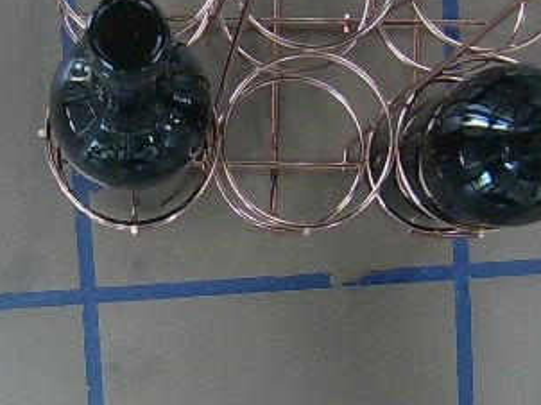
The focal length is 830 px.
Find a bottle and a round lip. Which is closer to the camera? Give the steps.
Bottle: pixel (129, 103), depth ≈ 31.2 cm
Round lip: pixel (117, 4), depth ≈ 26.5 cm
Depths: 26.5 < 31.2
Closer to the camera: round lip
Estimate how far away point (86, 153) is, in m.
0.354
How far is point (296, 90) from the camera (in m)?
0.520
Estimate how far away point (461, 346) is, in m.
0.534
